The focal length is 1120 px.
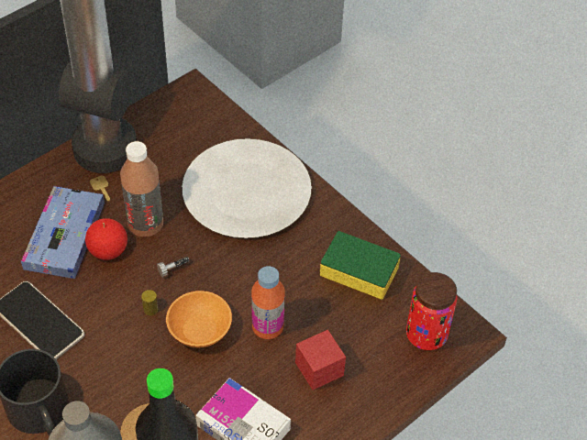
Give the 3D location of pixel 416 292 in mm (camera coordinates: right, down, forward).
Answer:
(176, 104, 1600)

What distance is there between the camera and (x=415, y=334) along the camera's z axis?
165.4cm

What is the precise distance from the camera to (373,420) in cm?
160.4

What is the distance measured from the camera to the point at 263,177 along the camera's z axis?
187.8cm

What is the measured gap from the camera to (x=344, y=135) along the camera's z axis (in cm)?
288.9

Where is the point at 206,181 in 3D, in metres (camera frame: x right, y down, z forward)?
(-0.145, -0.065, 1.866)

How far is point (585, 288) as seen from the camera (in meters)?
2.61

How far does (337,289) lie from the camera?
1.75 metres

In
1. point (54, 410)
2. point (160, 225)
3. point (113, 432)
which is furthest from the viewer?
point (160, 225)

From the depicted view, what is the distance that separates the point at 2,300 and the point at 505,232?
54.51 inches

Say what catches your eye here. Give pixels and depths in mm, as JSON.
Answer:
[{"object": "phone", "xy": [39, 320], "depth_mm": 1686}, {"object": "key", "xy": [100, 185], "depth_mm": 1859}]

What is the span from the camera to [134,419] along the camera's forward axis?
1592 millimetres

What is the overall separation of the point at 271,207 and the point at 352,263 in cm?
18.8

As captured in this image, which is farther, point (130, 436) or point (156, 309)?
point (156, 309)

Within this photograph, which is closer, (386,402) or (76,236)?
(386,402)

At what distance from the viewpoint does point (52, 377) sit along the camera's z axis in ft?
5.29

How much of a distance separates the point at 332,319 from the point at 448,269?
969 millimetres

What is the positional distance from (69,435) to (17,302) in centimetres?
48.5
